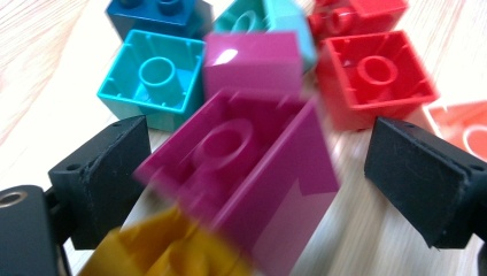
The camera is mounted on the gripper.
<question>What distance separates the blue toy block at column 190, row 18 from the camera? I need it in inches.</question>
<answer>3.7</answer>
